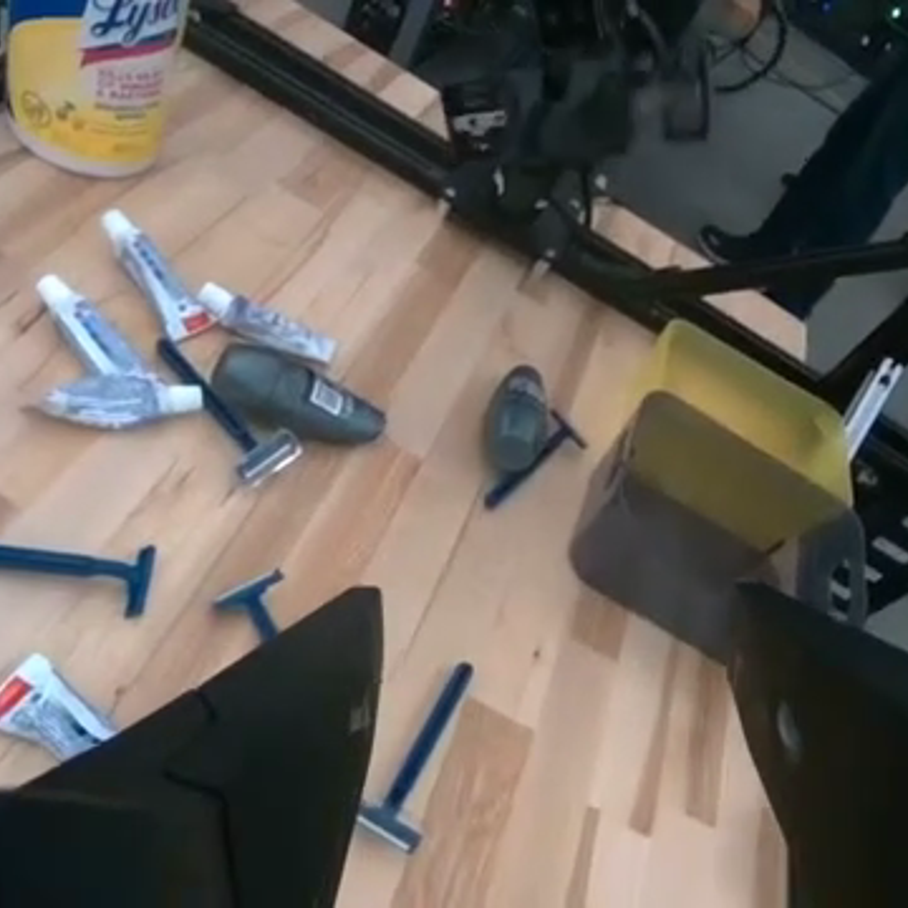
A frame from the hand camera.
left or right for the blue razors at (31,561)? left
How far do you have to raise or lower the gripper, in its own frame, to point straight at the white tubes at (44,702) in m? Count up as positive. -0.176
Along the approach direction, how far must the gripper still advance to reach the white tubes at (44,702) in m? 0.216
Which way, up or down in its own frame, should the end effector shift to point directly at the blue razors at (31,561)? down
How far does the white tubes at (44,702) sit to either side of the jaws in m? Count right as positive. -0.216
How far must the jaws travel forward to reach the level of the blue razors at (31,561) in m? 0.271
